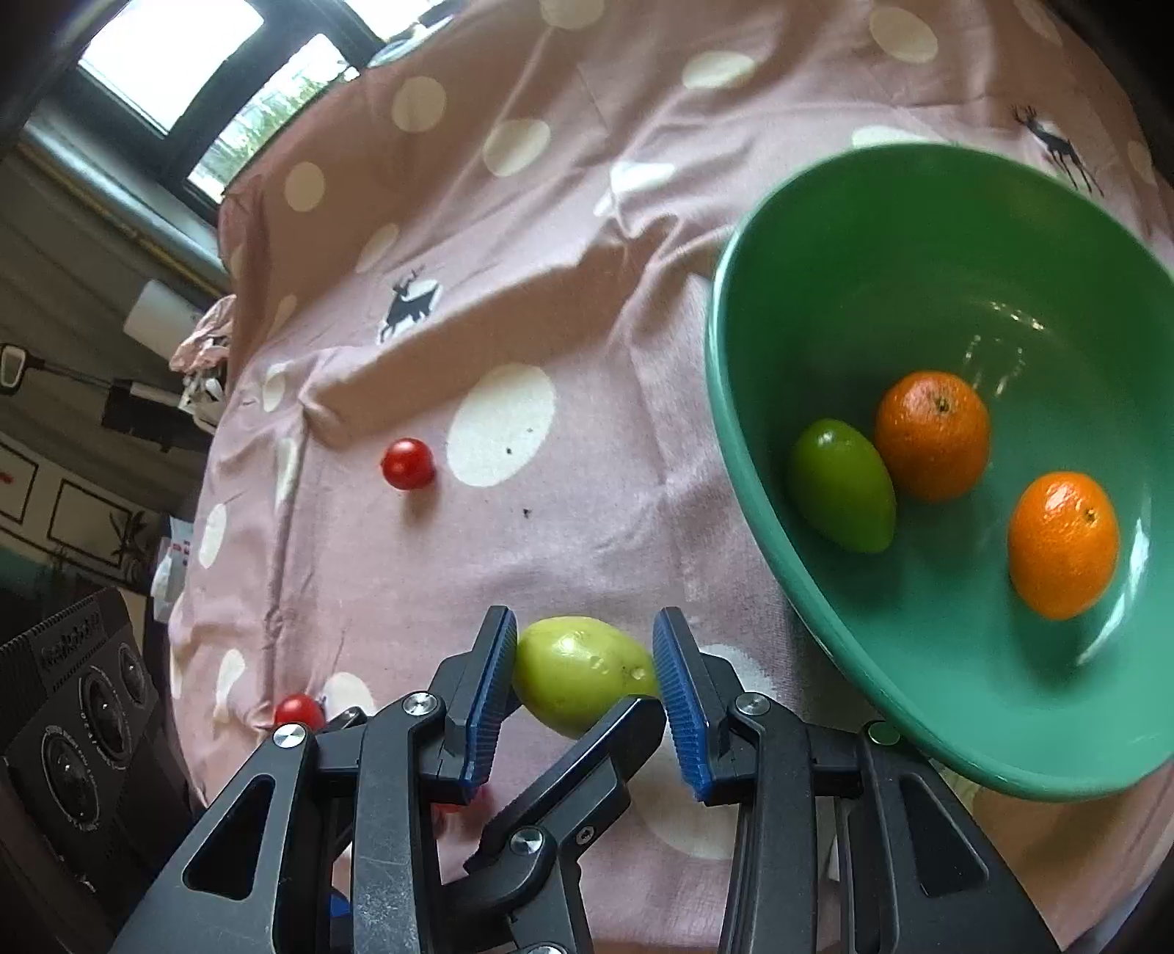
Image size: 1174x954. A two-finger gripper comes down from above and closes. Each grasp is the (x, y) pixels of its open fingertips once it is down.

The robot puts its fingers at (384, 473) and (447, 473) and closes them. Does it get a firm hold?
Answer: Yes

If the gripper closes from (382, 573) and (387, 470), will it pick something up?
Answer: No

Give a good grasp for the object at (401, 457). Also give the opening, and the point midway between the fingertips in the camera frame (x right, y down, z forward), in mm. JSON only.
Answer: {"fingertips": [[393, 509], [437, 429]], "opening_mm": 50, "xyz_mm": [-93, -19, 235]}

